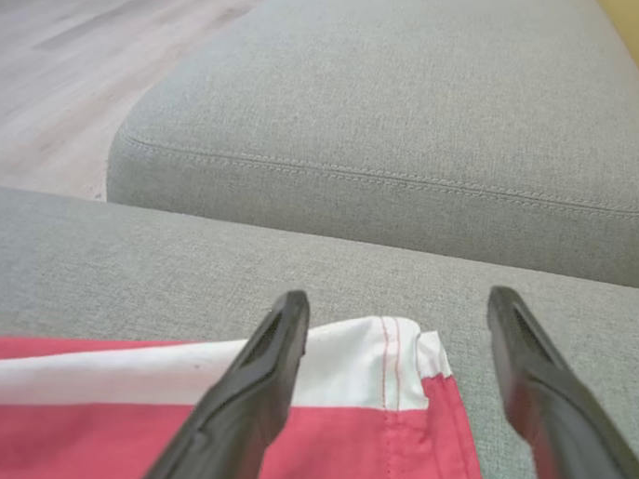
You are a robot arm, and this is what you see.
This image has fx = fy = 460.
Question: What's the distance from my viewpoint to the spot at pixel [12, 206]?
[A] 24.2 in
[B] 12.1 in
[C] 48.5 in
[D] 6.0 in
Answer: B

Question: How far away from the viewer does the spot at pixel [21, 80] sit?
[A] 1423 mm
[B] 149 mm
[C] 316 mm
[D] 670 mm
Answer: A

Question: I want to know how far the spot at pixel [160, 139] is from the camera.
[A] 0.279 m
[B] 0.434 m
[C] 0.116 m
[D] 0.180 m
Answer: B

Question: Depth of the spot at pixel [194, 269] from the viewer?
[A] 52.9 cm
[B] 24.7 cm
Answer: B

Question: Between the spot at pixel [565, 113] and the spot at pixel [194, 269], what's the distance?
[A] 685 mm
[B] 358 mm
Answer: B

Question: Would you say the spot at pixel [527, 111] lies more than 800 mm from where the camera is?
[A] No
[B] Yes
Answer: A

